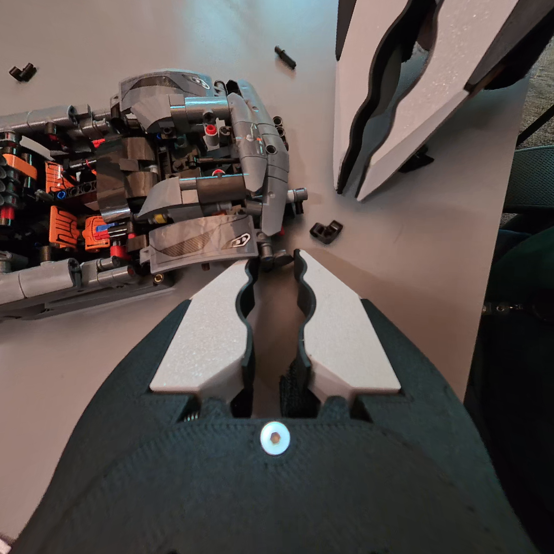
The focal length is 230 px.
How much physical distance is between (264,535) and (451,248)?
168 millimetres

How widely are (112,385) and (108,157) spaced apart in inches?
5.16

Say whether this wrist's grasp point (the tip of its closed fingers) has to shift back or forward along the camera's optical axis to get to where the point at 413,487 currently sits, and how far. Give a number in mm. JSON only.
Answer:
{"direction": "back", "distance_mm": 109}

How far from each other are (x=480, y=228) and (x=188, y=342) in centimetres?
18.2

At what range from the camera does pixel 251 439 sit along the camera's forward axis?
49mm

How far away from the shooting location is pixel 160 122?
131 millimetres

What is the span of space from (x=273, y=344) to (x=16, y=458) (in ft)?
0.548

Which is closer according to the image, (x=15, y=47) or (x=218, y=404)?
(x=218, y=404)

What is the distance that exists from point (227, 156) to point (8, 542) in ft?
0.822

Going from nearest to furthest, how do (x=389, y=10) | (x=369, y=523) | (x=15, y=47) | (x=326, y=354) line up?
(x=369, y=523) → (x=326, y=354) → (x=389, y=10) → (x=15, y=47)

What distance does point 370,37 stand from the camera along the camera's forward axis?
0.111m

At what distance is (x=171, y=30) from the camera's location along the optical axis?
0.213 meters

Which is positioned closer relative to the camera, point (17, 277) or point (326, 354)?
point (326, 354)

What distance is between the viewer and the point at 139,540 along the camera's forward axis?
0.122 ft

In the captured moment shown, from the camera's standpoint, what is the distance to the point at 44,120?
0.459 ft

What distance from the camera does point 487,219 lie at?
149mm

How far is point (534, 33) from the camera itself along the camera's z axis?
8.9cm

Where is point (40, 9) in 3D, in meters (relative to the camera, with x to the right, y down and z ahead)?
(-0.239, -0.270, 0.235)

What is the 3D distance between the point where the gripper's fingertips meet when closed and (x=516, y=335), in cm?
22.7

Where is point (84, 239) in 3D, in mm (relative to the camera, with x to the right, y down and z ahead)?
(-122, -24, 147)

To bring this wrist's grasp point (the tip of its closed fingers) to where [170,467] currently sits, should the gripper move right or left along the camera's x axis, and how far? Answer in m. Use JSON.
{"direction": "left", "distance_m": 0.021}

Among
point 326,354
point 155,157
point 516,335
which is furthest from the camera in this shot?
point 516,335

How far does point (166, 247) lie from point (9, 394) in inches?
5.82

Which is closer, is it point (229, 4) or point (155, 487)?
point (155, 487)

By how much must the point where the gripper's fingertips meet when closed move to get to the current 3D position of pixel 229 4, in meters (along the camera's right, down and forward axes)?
(-0.044, -0.236, 0.062)

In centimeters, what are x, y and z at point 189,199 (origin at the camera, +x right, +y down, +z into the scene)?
(-4.4, -3.9, 11.6)

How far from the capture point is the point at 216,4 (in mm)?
216
